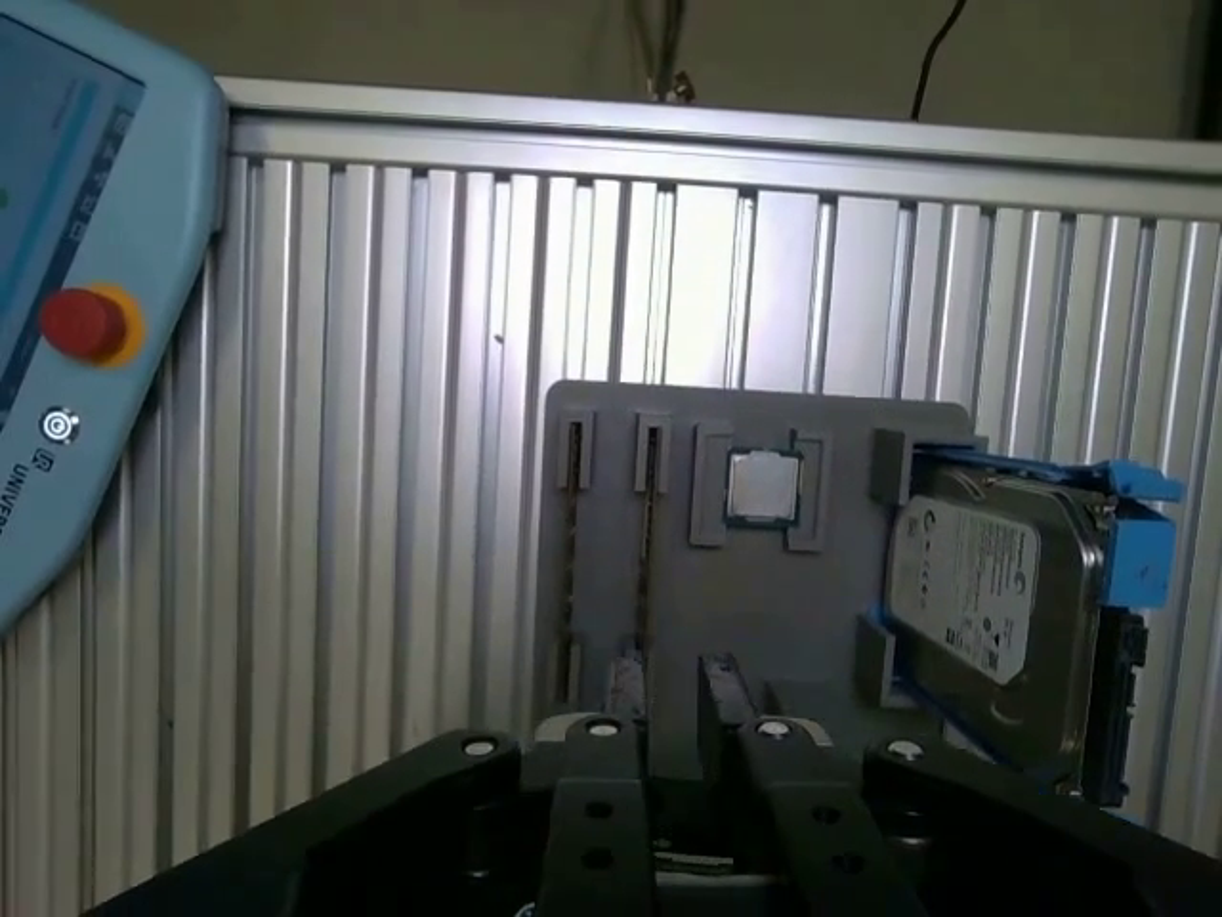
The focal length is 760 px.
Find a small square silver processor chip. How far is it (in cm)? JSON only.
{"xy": [764, 488], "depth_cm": 35.8}
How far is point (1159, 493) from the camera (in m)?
0.212
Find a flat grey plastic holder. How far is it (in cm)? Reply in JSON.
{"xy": [764, 610], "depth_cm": 37.4}
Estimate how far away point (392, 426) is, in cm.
37.2
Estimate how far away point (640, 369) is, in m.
0.370
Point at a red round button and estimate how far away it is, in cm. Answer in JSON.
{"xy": [86, 321], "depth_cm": 31.6}
